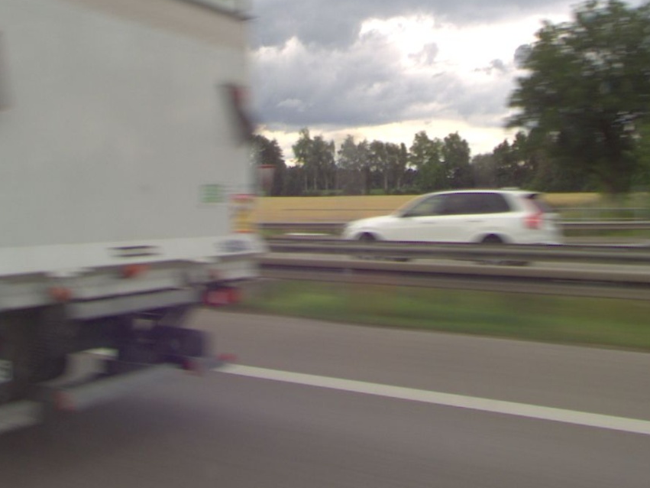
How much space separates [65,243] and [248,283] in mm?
1215

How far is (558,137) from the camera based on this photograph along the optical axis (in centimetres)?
4928

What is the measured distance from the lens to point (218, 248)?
3.67 metres

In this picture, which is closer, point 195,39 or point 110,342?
point 195,39

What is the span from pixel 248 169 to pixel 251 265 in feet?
1.59

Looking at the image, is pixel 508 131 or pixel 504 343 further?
pixel 508 131

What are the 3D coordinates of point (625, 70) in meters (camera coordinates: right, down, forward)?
(19.62, -10.88, 48.46)

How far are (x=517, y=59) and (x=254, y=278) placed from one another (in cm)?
5829

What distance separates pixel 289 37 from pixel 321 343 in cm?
457

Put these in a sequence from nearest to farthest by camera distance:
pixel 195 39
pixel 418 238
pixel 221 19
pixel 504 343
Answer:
pixel 195 39, pixel 221 19, pixel 504 343, pixel 418 238

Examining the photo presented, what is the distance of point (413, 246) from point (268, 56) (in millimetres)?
10778

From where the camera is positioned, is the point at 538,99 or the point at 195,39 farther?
the point at 538,99

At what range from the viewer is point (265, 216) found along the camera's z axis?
4.07m

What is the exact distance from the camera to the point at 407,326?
9.30 m

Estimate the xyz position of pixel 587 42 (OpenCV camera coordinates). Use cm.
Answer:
(1843, -1355, 5184)

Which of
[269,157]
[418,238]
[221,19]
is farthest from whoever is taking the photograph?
[418,238]

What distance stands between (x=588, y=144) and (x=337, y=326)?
4644cm

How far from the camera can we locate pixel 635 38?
4798cm

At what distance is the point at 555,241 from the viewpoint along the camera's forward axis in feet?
49.9

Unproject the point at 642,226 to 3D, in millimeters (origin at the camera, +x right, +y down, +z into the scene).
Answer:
(12218, -682, 28820)

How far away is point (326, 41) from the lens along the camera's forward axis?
4.65m

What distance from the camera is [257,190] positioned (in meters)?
3.97

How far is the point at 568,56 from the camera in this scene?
4939 cm
